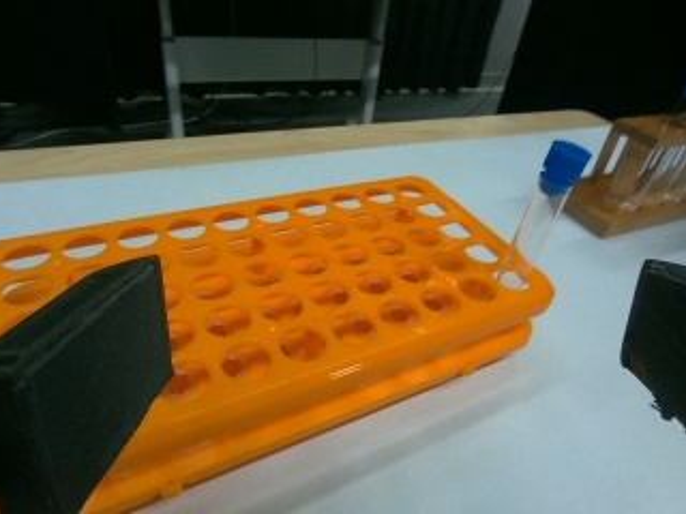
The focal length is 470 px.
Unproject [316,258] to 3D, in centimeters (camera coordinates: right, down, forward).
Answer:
(-1.3, 0.1, 22.6)

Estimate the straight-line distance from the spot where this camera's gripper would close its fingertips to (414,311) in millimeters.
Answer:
93

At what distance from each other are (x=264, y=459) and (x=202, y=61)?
65.15 inches

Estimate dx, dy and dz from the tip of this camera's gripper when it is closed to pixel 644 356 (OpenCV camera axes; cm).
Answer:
(4.1, 1.1, -3.1)

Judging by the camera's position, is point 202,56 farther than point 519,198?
Yes

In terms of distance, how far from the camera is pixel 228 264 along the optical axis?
21.2cm

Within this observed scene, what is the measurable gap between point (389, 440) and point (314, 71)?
1.774 meters

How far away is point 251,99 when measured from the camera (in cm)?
217.5

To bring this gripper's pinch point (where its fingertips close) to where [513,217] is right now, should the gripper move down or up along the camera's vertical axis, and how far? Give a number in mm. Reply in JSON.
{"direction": "up", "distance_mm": 39}

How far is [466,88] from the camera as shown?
106.67 inches

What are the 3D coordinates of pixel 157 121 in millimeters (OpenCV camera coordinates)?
(-757, -557, 1903)

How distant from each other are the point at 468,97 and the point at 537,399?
268.0 cm

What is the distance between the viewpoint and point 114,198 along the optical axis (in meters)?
0.328

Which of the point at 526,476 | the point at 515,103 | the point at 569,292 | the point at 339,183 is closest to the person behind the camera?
the point at 526,476

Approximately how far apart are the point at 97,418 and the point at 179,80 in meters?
1.741

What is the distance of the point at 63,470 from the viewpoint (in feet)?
0.197

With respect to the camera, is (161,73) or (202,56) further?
(161,73)

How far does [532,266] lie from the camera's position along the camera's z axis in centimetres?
21.9

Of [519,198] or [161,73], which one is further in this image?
[161,73]

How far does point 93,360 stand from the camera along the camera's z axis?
6.6 centimetres

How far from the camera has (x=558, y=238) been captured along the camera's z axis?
0.356 m

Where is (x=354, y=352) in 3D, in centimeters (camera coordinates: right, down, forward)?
(0.5, 3.7, 17.9)

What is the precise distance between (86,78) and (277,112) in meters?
0.817

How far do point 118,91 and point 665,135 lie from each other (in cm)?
212.3

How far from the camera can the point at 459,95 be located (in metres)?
2.672

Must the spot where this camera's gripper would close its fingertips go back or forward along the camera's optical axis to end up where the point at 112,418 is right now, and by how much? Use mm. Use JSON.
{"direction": "back", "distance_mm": 42}

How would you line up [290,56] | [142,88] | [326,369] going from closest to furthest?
[326,369]
[290,56]
[142,88]
